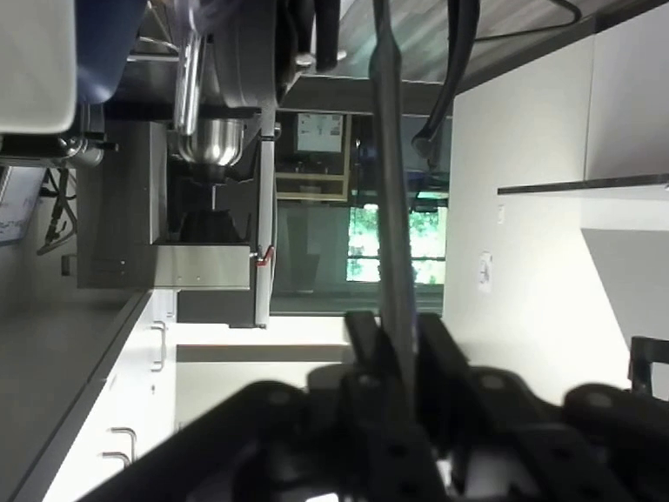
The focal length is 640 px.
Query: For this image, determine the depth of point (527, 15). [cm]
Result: 392
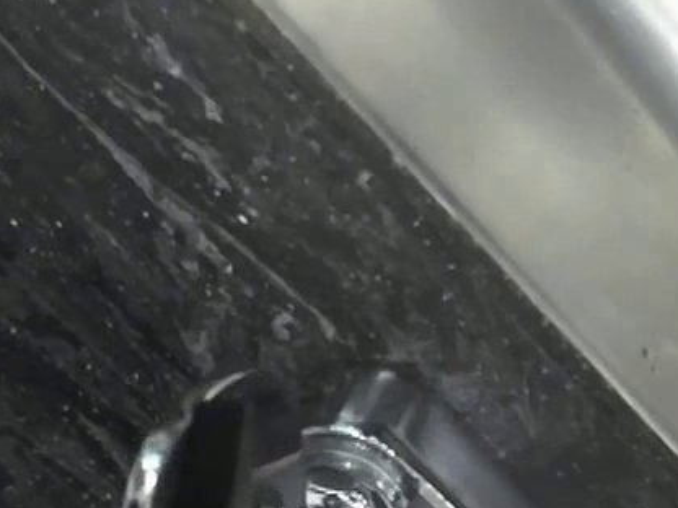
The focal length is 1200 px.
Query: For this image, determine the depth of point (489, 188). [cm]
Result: 29
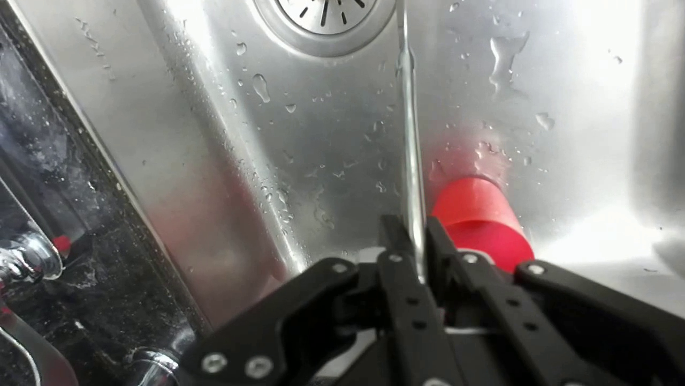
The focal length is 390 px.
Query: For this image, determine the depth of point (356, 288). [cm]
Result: 12
